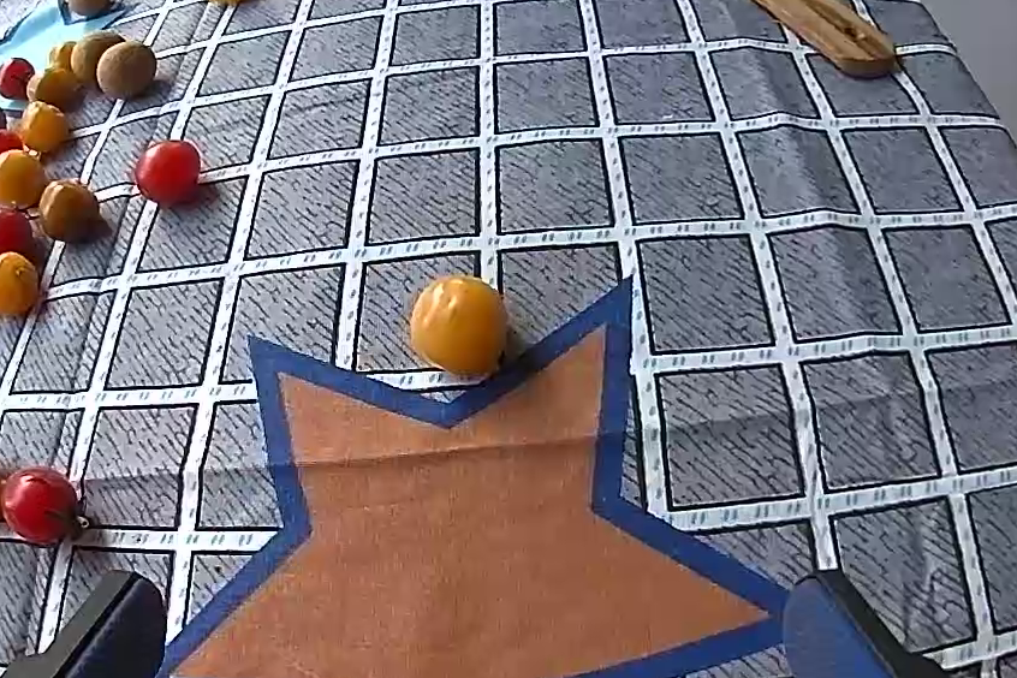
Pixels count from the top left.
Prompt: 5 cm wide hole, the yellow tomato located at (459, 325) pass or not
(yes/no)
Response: yes

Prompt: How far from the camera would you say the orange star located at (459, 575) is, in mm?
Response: roughly 164 mm

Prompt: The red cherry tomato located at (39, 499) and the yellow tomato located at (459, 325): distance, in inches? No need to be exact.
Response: roughly 5 in

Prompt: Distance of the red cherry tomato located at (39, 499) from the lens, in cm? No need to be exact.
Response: roughly 17 cm

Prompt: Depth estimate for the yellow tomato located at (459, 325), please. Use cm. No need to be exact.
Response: roughly 18 cm

